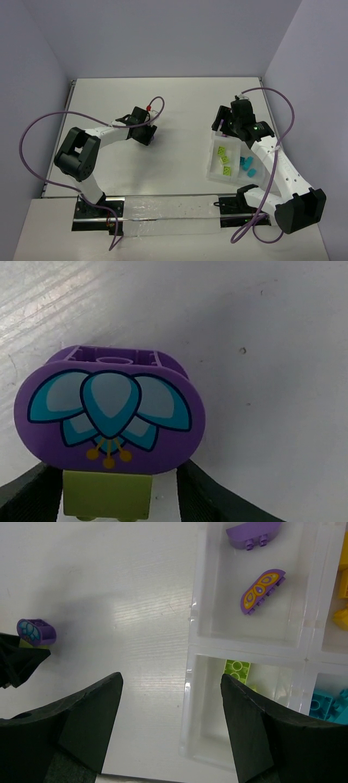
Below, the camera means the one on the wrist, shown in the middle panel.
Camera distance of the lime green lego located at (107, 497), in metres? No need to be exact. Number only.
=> 0.12
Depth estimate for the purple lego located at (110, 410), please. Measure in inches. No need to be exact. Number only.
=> 4
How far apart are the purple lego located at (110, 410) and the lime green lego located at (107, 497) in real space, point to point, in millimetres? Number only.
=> 32
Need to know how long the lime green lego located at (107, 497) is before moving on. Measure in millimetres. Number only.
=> 30
